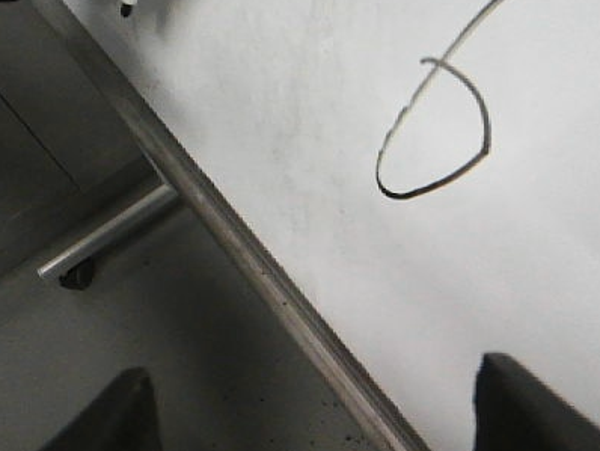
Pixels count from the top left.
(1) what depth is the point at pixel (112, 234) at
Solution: Approx. 150.2 cm.
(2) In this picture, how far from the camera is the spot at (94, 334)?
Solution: Approx. 144.7 cm.
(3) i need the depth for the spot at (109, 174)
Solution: Approx. 146.6 cm.
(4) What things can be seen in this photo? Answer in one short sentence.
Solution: A white tabletop with a thin bent wire or cord on it, the table's edge, a metal bar with a dark caster or foot below, the floor, and two blurry dark gripper fingers.
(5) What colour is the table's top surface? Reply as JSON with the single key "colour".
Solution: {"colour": "white"}
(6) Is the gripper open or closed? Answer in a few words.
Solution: It is open.
